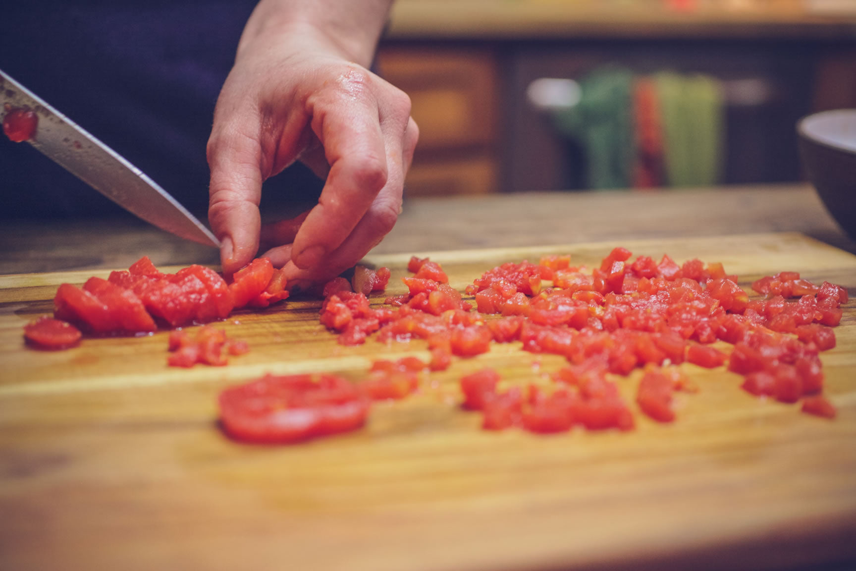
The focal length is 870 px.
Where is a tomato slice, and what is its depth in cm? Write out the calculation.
Position in the image: (291, 408)
Edge pixels: (221, 414), (368, 403)
Size in pixels = sqrt((368 - 221)**2 + (414 - 403)**2) = 147 px
Physical size ~ 5.5 cm
Depth = focal length * physical size / size in pixels = 870 * 5.5 / 147 = 32.6 cm
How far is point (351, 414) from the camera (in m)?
0.324
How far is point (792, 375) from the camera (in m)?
0.347
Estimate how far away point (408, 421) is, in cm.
33.2
